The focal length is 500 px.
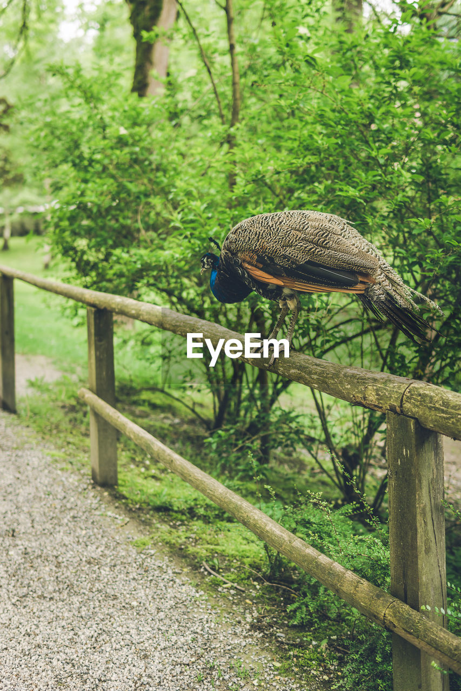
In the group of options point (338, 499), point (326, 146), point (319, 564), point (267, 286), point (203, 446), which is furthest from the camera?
point (203, 446)

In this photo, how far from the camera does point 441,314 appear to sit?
6.94 feet

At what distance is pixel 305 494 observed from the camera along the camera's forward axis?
381 cm

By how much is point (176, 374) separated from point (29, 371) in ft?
9.87

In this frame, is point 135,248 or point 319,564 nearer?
point 319,564

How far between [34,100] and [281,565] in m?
5.06

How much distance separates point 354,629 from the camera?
2338 millimetres

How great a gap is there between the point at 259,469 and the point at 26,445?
2.06 meters

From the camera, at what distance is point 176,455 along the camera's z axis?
9.13ft

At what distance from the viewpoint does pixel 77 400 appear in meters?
5.71

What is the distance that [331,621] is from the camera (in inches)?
95.7

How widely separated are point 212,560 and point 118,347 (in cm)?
292

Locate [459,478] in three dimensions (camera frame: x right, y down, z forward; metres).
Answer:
(2.32, 1.35, 5.05)

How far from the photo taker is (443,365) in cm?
305

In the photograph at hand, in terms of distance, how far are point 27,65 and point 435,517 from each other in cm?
2321

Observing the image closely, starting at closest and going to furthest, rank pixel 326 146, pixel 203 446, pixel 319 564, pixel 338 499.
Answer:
pixel 319 564 < pixel 326 146 < pixel 338 499 < pixel 203 446

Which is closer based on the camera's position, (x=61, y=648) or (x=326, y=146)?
(x=61, y=648)

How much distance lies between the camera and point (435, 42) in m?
2.85

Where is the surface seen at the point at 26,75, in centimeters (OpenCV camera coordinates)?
(-838, -1109, 2041)

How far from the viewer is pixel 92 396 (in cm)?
367

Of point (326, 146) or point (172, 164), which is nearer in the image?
point (326, 146)

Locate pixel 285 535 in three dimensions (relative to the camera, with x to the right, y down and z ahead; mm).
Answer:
(227, 789, 2066)

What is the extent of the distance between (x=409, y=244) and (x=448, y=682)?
214 centimetres
